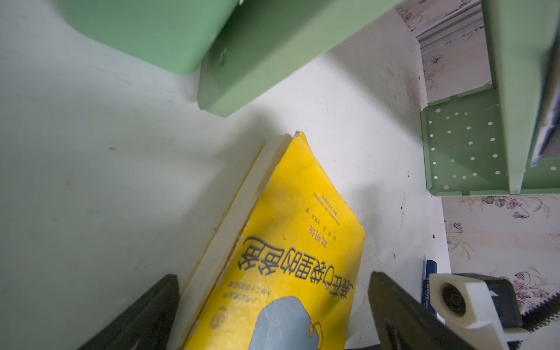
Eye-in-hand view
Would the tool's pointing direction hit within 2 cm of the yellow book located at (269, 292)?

yes

